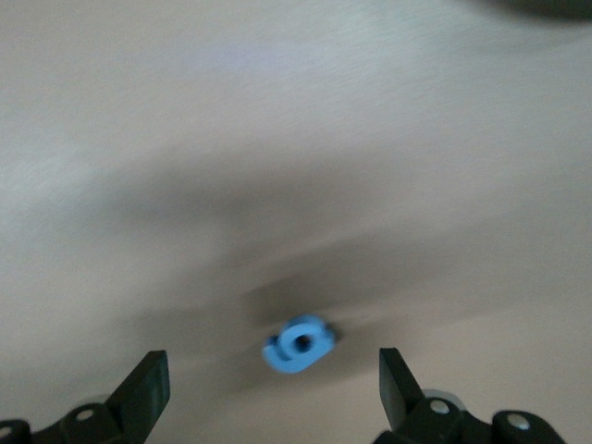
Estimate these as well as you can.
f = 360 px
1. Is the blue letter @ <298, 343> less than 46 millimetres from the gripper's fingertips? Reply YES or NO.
YES
